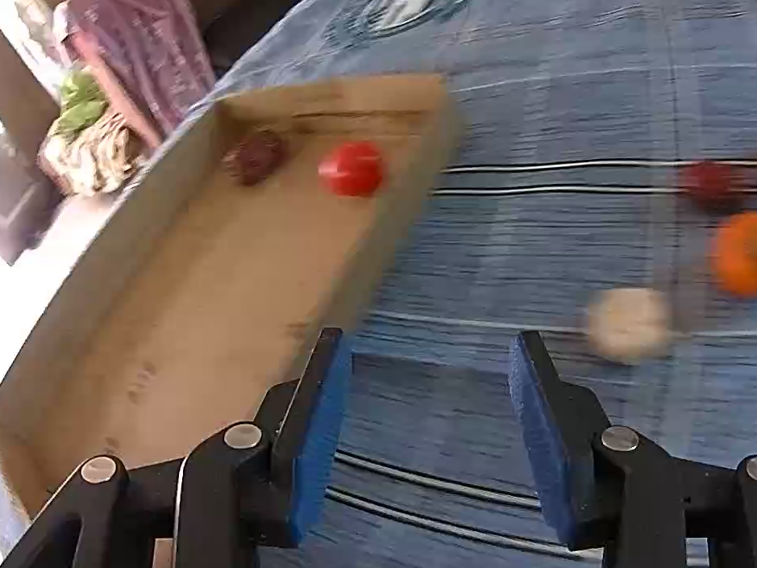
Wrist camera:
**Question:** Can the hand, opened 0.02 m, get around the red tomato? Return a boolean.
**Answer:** False

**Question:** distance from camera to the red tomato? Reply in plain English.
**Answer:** Close to 0.258 m.

